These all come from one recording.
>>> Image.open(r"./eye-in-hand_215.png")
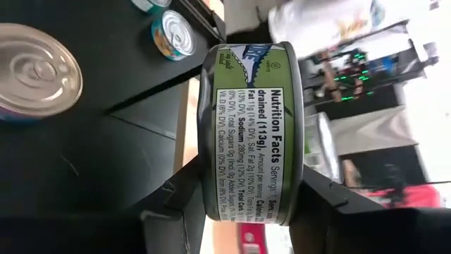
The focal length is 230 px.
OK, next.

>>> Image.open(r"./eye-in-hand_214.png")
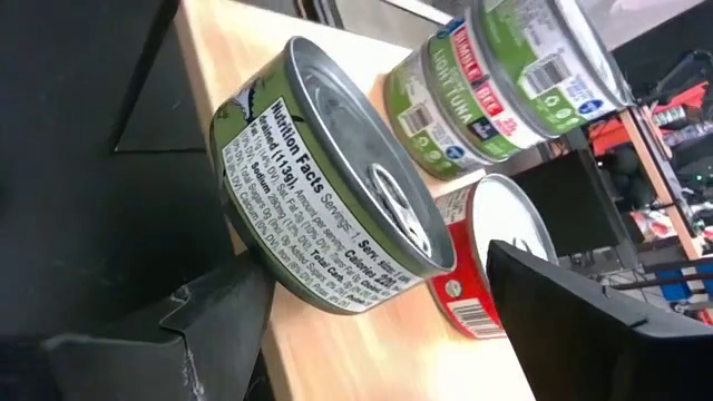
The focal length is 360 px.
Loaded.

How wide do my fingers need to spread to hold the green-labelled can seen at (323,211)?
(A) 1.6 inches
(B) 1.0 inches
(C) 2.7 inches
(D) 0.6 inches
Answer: (C) 2.7 inches
